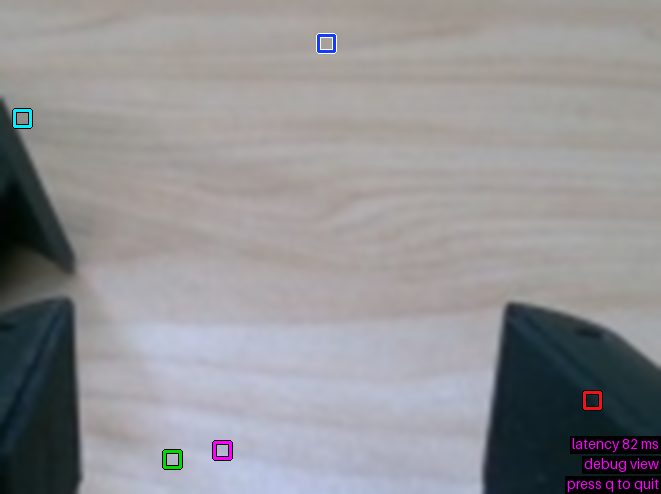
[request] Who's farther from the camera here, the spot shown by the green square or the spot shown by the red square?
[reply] The spot shown by the green square
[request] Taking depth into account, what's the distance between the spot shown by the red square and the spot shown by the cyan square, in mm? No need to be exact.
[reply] 228 mm
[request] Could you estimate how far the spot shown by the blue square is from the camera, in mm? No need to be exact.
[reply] 275 mm
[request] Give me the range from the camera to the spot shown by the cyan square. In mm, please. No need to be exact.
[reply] 273 mm
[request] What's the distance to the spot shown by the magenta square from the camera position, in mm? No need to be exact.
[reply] 185 mm
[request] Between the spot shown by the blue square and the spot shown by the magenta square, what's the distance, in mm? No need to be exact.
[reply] 138 mm
